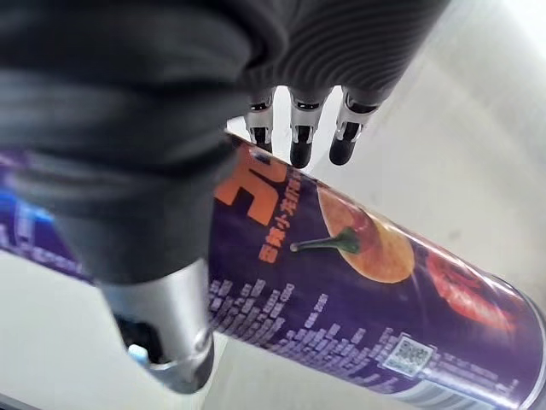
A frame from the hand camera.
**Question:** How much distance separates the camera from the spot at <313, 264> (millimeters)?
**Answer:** About 90mm

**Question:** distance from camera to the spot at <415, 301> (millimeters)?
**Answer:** About 96mm

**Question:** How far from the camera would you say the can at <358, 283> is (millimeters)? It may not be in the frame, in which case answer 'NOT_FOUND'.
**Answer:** About 92mm

